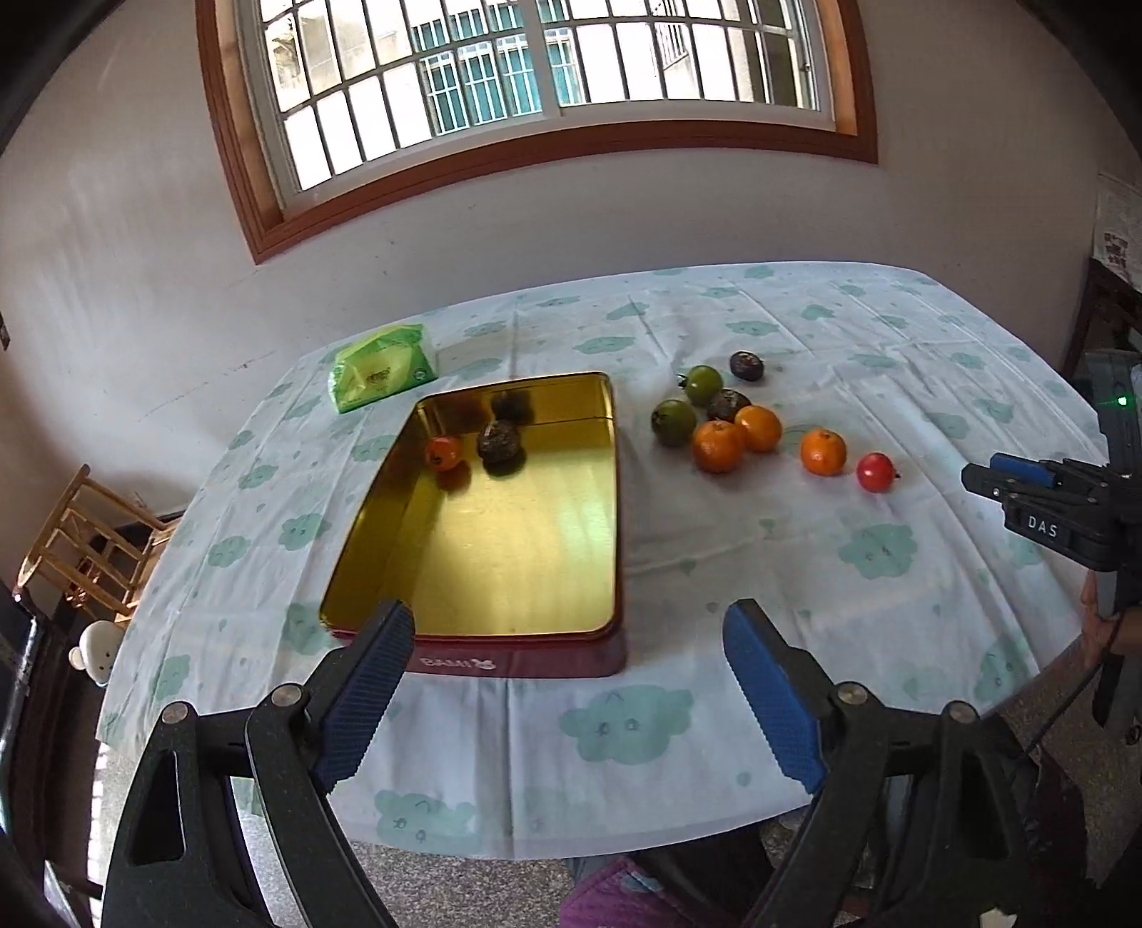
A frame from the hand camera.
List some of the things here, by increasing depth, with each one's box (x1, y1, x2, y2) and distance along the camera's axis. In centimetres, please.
- red tomato: [856, 453, 899, 493], 26.5 cm
- gold metal tray: [320, 373, 619, 638], 29.8 cm
- green tomato: [651, 399, 697, 448], 33.5 cm
- dark brown dried fruit: [707, 389, 752, 422], 34.6 cm
- red tomato: [425, 435, 463, 473], 35.9 cm
- dark brown dried fruit: [477, 419, 522, 465], 36.0 cm
- green tomato: [682, 365, 724, 407], 36.8 cm
- dark brown dried fruit: [729, 351, 764, 382], 39.7 cm
- green tissue pack: [329, 324, 437, 413], 48.4 cm

